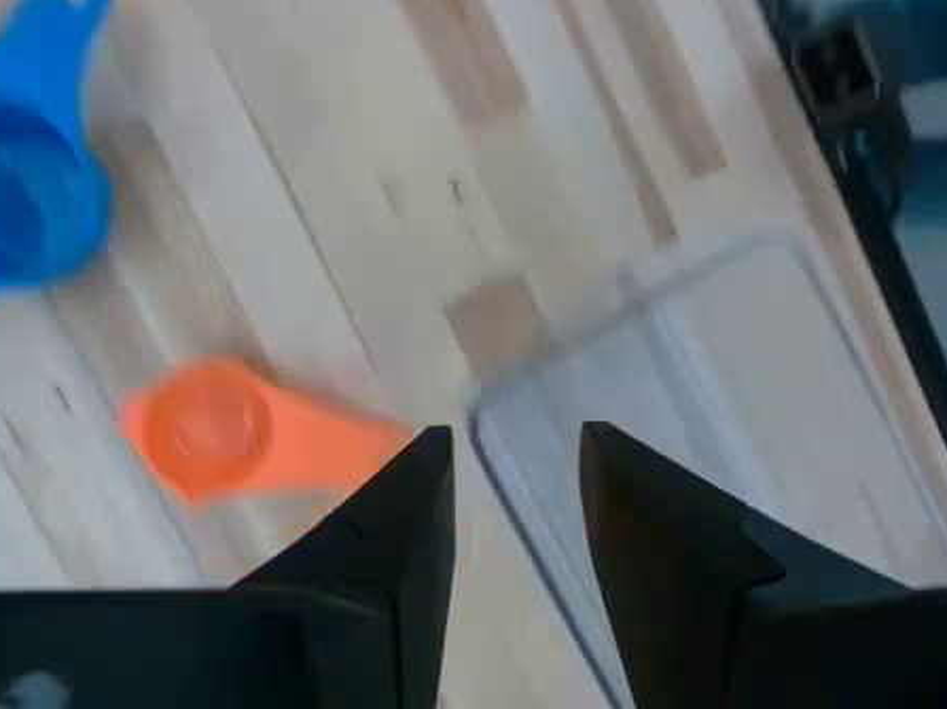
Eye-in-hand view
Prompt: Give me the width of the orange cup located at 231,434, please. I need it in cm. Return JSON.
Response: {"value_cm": 5.3}

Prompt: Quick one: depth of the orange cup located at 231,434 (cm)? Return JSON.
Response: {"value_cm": 32.0}

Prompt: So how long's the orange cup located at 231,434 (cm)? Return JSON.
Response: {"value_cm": 9.8}

